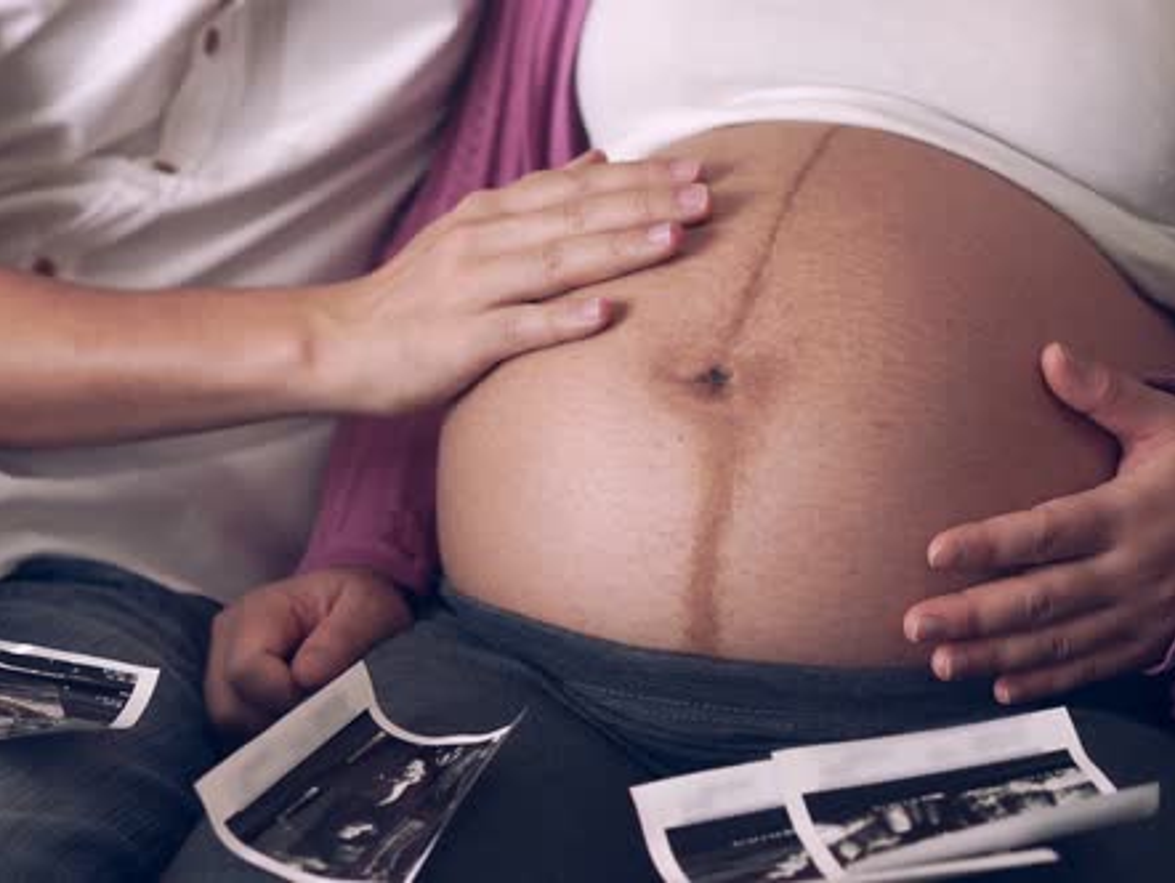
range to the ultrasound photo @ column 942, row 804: 76.8 cm
